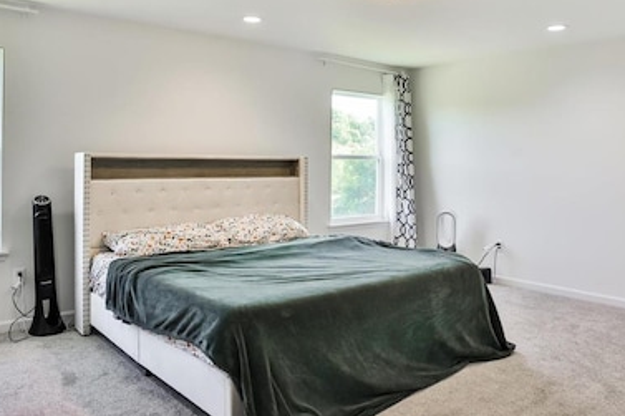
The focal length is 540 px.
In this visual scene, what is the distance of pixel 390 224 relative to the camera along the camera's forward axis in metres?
6.48

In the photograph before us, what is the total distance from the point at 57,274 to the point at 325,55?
3.29 m

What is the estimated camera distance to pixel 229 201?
15.6ft

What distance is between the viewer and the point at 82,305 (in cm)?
399

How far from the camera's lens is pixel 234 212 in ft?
15.7

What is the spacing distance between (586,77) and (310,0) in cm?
283

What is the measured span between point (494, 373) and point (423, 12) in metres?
2.58

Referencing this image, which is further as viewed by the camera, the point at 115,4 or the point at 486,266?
the point at 486,266

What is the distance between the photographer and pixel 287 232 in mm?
4560

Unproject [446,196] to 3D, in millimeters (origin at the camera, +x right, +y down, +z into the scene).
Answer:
(1558, -143, 6152)

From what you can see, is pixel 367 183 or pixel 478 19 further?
pixel 367 183

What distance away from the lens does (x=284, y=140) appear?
541 centimetres

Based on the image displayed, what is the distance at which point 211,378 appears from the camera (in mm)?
2547

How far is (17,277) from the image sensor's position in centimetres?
406

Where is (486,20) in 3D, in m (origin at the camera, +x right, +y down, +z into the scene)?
(1.39, -1.50, 4.11)

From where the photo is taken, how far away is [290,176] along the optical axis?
5289 mm

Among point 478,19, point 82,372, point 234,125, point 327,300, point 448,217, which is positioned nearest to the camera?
point 327,300

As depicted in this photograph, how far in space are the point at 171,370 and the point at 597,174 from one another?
13.2ft

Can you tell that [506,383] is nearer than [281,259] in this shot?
Yes

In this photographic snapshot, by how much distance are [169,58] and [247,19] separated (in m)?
0.85

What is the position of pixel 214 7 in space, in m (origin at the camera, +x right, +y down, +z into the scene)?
(-0.72, -1.49, 3.89)

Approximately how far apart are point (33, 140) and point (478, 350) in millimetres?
3472

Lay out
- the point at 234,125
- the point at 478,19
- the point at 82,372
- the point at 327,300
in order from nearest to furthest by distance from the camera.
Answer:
the point at 327,300 < the point at 82,372 < the point at 478,19 < the point at 234,125
